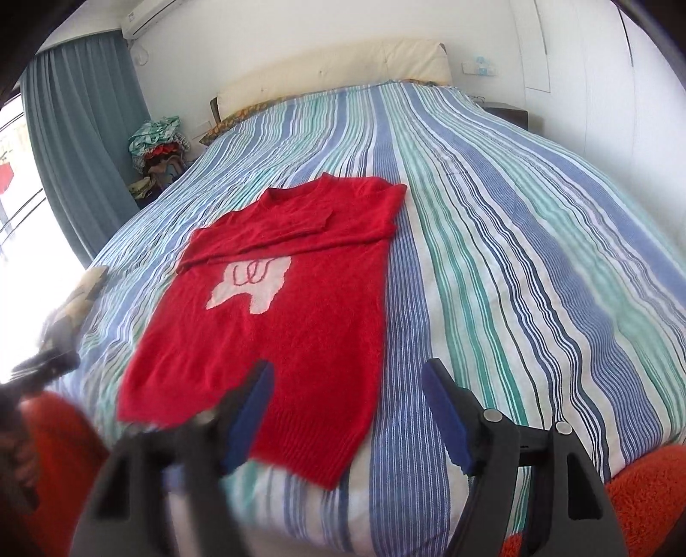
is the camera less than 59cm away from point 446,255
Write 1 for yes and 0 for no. 1
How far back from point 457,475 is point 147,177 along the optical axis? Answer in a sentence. That's about 142.7cm.
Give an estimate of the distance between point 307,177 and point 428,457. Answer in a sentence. That's roughly 57.3cm.
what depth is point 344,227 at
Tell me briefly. About 37.0cm from the camera.
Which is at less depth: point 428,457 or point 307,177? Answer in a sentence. Point 428,457 sits closer.
